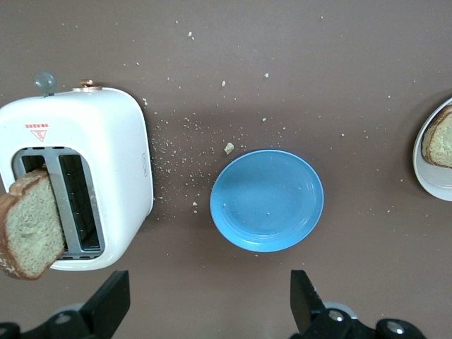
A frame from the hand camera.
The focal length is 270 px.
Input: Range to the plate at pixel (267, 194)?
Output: 0.488 metres.
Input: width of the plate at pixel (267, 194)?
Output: 0.197 metres.
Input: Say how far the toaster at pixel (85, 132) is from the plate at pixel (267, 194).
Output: 0.307 metres.
